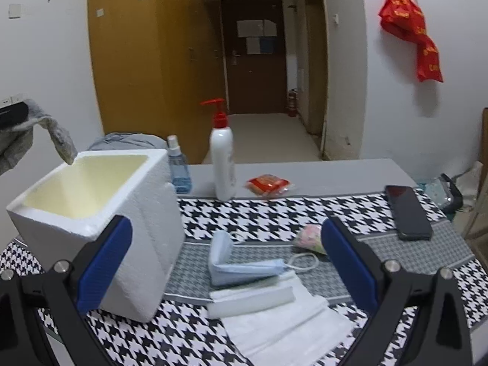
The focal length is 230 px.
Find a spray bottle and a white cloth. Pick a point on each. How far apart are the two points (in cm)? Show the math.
Spray bottle: pixel (220, 141), depth ≈ 41.2 cm
White cloth: pixel (284, 339), depth ≈ 18.7 cm
Offset across the image ≈ 24.3 cm
Depth offset = 41.2 - 18.7 = 22.5 cm
Distance = √(offset across the image² + depth offset²) = √(24.3² + 22.5²) = 33.1 cm
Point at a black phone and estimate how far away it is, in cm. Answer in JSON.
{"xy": [412, 225], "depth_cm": 28.9}
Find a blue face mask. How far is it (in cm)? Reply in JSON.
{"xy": [235, 273], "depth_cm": 25.1}
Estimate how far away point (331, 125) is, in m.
1.918
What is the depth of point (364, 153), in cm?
128.5
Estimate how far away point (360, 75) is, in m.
1.191
